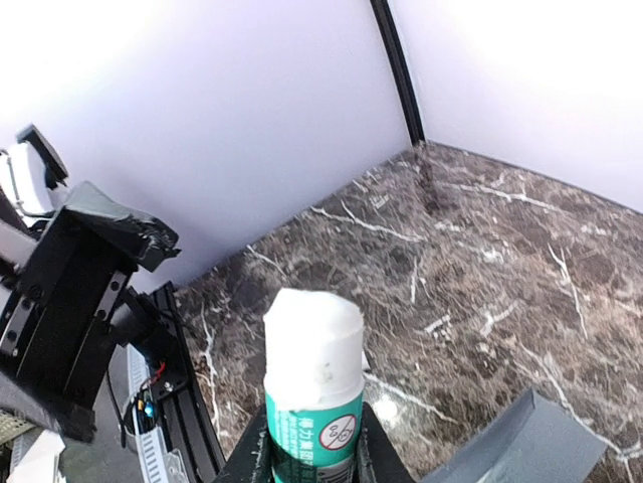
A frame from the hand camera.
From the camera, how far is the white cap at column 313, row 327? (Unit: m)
around 0.064 m

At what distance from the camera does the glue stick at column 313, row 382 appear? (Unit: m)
around 0.065 m

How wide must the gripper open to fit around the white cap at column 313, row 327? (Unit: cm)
around 2.0 cm

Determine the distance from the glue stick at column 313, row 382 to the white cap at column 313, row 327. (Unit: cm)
around 1.2 cm

